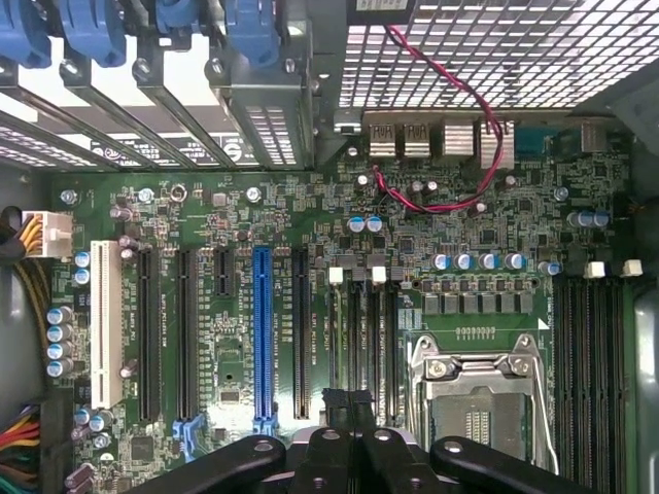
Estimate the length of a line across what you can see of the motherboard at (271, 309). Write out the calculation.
True span: about 31.1 cm
Edges: (59, 312), (628, 305)
Span in pixels = sqrt((628 - 59)^2 + (312 - 305)^2) = 569 px
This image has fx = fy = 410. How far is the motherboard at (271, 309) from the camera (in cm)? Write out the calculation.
Distance from the camera = focal length * true span / span in pixels = 410 * 31.1 / 569 = 22.4 cm
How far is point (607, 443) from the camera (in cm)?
22.3
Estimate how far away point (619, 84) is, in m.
0.16
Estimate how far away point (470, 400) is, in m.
0.22
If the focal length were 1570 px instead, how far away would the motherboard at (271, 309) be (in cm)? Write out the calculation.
Distance from the camera = focal length * true span / span in pixels = 1570 * 31.1 / 569 = 85.8 cm
